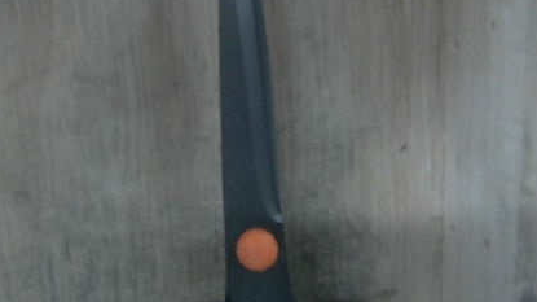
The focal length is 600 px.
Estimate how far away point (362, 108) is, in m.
0.162
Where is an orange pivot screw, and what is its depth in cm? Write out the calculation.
Pixel: (256, 249)
Opposite edges: (257, 227), (257, 271)
Span in pixels = 271 - 227 = 44 px
Actual span ≈ 1.1 cm
Depth = focal length · actual span / span in pixels = 600 · 1.1 / 44 = 15.0 cm
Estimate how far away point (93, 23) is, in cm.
15.3
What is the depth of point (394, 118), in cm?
16.3
